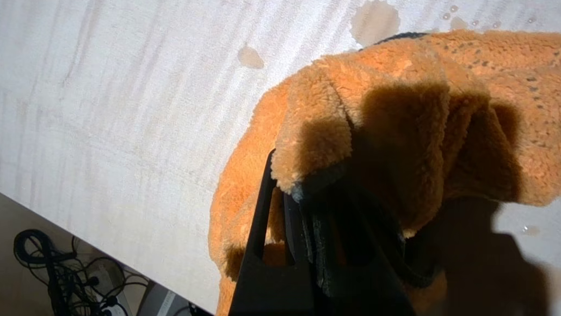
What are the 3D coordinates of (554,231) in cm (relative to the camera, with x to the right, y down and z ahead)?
(11.8, 3.2, 15.1)

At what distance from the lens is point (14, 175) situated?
9.27 inches

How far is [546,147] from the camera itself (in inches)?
4.91

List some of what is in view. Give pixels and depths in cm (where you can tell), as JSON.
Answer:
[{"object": "cloth", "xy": [415, 112]}, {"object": "tabletop", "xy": [62, 85], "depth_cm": 21.7}]

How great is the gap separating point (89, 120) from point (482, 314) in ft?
0.781

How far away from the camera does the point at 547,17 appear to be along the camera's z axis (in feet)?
0.479

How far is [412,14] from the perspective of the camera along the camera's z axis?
0.160 metres

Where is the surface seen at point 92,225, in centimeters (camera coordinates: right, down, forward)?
(-12.1, 4.3, 22.0)

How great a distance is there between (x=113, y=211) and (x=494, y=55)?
21.3 cm

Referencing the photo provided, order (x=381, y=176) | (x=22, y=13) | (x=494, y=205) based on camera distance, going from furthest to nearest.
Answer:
(x=22, y=13), (x=494, y=205), (x=381, y=176)

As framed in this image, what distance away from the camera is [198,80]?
19.1cm

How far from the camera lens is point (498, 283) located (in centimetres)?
15.8

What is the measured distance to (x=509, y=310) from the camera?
158 millimetres

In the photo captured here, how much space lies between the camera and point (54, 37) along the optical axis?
0.216 metres

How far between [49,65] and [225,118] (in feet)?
0.412

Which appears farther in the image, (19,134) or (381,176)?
(19,134)

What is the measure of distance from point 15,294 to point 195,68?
162.4 cm

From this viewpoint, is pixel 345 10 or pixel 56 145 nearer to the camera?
pixel 345 10
